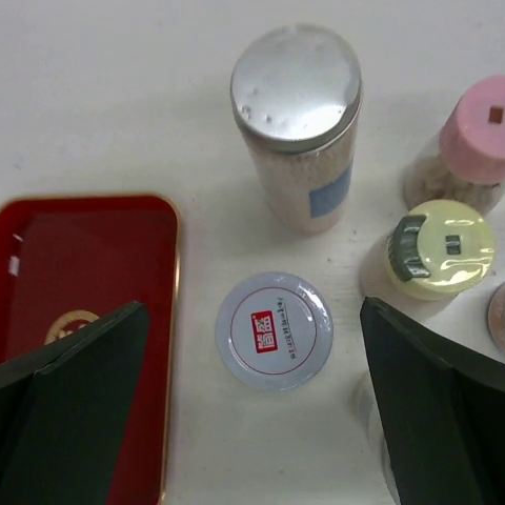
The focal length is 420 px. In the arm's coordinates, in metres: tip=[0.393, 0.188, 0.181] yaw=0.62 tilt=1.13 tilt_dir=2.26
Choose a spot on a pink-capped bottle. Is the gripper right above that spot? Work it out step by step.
Pink-capped bottle: at (502, 120)
Spot straight below the gripper: (276, 325)
Offset right in the image ≈ 0.118 m
Offset up in the image ≈ 0.096 m
Image right, in the arm's axes = (cos(yaw), sin(yaw)) = (cos(0.62), sin(0.62)) = (0.814, 0.581)
Image up, in the arm's axes = (-sin(yaw), cos(yaw)) = (-0.581, 0.814)
Move = offset right × image right + offset up × image up = 0.118 × (0.814, 0.581) + 0.096 × (-0.581, 0.814) = (0.040, 0.147) m
Target = tip + move = (0.393, 0.188) + (0.040, 0.147) = (0.433, 0.335) m
Distance to move = √(0.040² + 0.147²) = 0.152 m
Lined up (within 0.02 m)? 0.152 ≥ 0.02, so no
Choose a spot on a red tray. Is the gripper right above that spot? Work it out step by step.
Red tray: at (65, 260)
Spot straight below the gripper: (276, 325)
Offset right in the image ≈ -0.184 m
Offset up in the image ≈ 0.065 m
Image right, in the arm's axes = (cos(yaw), sin(yaw)) = (cos(0.62), sin(0.62)) = (0.814, 0.581)
Image up, in the arm's axes = (-sin(yaw), cos(yaw)) = (-0.581, 0.814)
Move = offset right × image right + offset up × image up = -0.184 × (0.814, 0.581) + 0.065 × (-0.581, 0.814) = (-0.188, -0.054) m
Target = tip + move = (0.393, 0.188) + (-0.188, -0.054) = (0.205, 0.134) m
Distance to move = √((-0.188)² + (-0.054)²) = 0.196 m
Lined up (within 0.02 m)? 0.196 ≥ 0.02, so no
